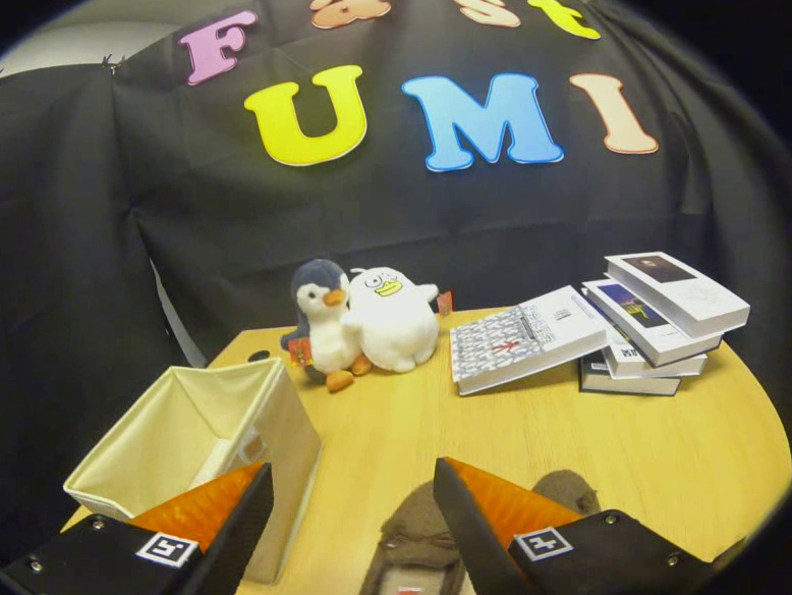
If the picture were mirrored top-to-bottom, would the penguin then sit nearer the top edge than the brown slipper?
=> no
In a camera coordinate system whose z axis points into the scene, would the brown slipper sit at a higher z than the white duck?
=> no
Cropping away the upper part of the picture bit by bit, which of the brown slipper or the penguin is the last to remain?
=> the brown slipper
